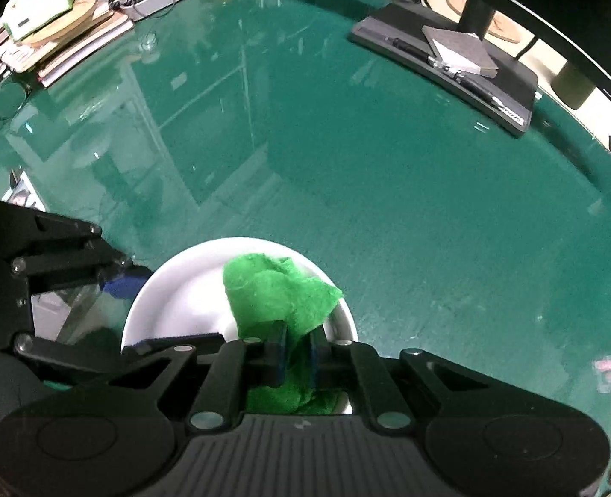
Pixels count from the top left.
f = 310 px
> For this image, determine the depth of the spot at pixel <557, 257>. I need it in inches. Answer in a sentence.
In camera coordinates, the spot at pixel <557, 257> has a depth of 8.8 inches.
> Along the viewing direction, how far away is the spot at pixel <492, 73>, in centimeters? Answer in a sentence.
From the viewpoint of this photo, the spot at pixel <492, 73> is 28.0 centimeters away.
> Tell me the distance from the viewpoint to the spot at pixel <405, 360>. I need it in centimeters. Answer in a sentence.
Seen from the camera, the spot at pixel <405, 360> lies at a depth of 8.5 centimeters.
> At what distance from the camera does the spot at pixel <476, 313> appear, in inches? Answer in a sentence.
The spot at pixel <476, 313> is at a depth of 8.0 inches.
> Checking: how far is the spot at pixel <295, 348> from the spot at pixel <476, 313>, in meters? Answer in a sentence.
The estimated distance from the spot at pixel <476, 313> to the spot at pixel <295, 348> is 0.148 meters.
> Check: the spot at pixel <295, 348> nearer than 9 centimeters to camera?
no
